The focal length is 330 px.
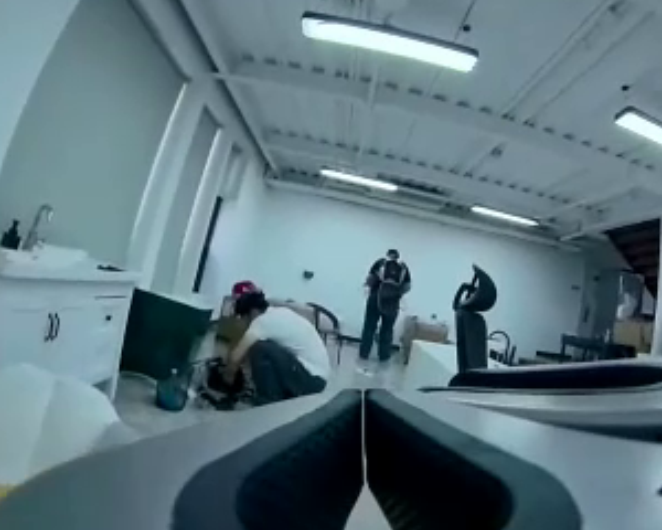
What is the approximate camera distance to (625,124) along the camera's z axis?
180.0 cm

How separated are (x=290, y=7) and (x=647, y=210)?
487.9cm

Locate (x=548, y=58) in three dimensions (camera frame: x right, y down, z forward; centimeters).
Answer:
(155.6, -147.4, 185.8)

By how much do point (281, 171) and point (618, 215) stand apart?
475.8 cm

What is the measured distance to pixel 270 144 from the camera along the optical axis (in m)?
4.18

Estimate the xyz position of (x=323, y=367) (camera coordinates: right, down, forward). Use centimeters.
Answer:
(-5.6, 69.5, 223.9)

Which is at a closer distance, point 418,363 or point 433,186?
point 418,363

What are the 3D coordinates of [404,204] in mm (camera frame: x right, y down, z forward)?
(997, -818, 4398)

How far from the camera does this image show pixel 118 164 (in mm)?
2165

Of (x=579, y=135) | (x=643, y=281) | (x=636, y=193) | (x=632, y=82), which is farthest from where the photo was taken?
(x=643, y=281)

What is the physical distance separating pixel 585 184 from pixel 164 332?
4866mm

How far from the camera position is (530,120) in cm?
268.8

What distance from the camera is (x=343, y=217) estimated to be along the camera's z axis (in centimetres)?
448.0

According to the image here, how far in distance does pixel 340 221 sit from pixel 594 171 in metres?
3.29

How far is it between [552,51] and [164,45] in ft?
9.44

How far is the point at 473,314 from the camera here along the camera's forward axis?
117.3cm

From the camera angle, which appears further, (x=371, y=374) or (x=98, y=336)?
(x=371, y=374)

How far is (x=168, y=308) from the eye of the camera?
2.10m

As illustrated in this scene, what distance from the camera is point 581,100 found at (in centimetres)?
216.6

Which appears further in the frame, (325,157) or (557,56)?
(325,157)

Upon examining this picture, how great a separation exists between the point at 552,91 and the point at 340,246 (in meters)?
3.07

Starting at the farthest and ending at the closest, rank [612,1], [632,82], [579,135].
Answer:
[579,135] > [632,82] > [612,1]

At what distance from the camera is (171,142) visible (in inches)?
107.03
